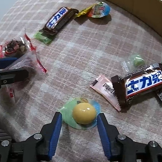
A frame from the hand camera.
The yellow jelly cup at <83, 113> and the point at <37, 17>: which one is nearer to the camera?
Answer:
The yellow jelly cup at <83, 113>.
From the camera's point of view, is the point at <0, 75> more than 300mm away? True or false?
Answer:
False.
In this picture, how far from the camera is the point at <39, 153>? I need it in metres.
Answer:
0.06m.
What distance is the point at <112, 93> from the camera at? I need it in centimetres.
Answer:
13cm.
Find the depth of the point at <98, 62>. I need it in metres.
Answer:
0.15m.
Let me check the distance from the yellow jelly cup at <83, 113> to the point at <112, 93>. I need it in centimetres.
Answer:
4cm.
